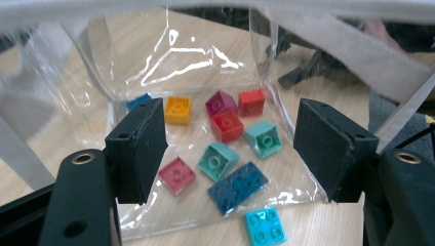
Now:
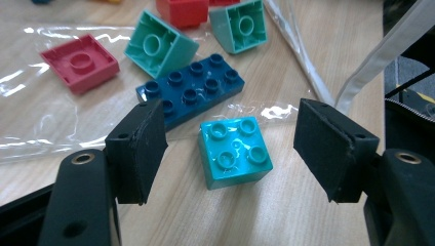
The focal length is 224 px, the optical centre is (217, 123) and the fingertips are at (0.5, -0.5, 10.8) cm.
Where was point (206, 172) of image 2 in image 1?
[250, 241]
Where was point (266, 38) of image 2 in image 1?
[280, 145]
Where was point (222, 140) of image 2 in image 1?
[258, 224]
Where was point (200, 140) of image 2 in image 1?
[245, 223]
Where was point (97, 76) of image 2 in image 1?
[186, 184]
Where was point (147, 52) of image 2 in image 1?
[211, 166]
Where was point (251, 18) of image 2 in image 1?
[270, 137]
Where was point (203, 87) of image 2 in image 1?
[244, 186]
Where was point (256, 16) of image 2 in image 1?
[274, 135]
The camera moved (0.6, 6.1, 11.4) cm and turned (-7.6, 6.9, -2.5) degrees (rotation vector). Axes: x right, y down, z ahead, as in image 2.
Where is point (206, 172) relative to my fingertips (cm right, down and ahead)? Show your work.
Same point in image 1: (250, 241)
Lens distortion: small, but there's too little parallax to triangulate reliably
Depth by eye ≈ 11.7 cm
Right of the camera = (x − centre x) × depth / focal length = (206 − 217) × 11.7 / 224 = -0.6 cm
Down from the camera = (y − centre y) × depth / focal length = (172 − 123) × 11.7 / 224 = 2.6 cm
Offset = (right, down, depth) − fingertips = (-0.6, 2.6, 11.7) − (0.5, -0.5, 10.8) = (-1.1, 3.1, 0.9) cm
Is that point where the fingertips would close? no
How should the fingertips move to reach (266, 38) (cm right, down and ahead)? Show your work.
Same point in image 1: (280, 145)
Lens distortion: small
With the camera's turn undone = (280, 145) rotated by (7.6, -6.9, 2.5) degrees = (251, 117)
Shift in y = 117 − 38 = 79 px
Pixels from centre = 117 − 123 = -6 px
Depth = (focal length × move down − pixels from centre × move ahead) / shift = (224 × 6.1 − (-6) × 11.4) / 79 = (1366.4 − (-68.4)) / 79 = 1434.8 / 79 = 18.2 cm
Right of the camera = (x − centre x) × depth / focal length = (266 − 217) × 18.2 / 224 = 4.0 cm
Down from the camera = (y − centre y) × depth / focal length = (38 − 123) × 18.2 / 224 = -6.9 cm
Offset = (right, down, depth) − fingertips = (4.0, -6.9, 18.2) − (0.5, -0.5, 10.8) = (3.5, -6.4, 7.4) cm
Is that point where the fingertips would close? no
